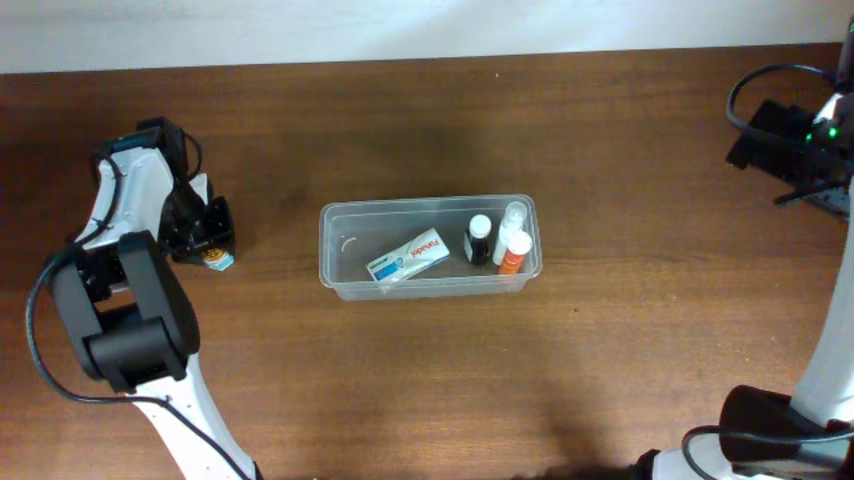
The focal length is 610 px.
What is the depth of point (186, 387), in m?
0.579
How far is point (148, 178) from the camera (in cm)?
64.6
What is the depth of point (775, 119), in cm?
59.0
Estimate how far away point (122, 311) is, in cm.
56.0
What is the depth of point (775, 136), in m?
0.571
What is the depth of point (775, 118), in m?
0.590
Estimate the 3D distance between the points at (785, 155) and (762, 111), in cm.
5.3
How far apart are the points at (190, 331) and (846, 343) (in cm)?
53.1
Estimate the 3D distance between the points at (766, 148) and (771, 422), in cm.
26.5
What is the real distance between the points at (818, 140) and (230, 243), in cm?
71.2
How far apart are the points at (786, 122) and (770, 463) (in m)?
0.314
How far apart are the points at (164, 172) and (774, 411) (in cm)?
63.0
